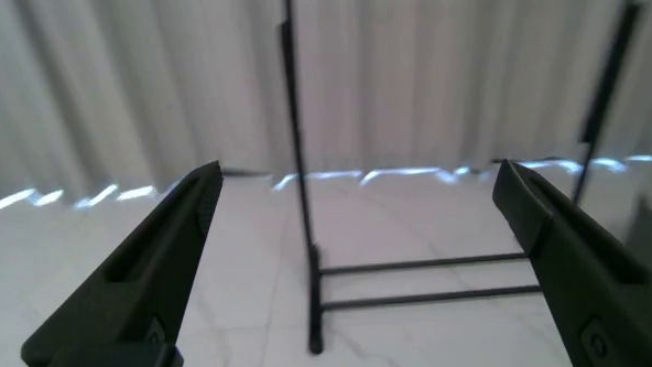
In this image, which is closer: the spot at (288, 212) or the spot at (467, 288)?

the spot at (467, 288)

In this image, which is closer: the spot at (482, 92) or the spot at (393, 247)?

the spot at (393, 247)

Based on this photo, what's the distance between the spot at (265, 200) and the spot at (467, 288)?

0.86 metres

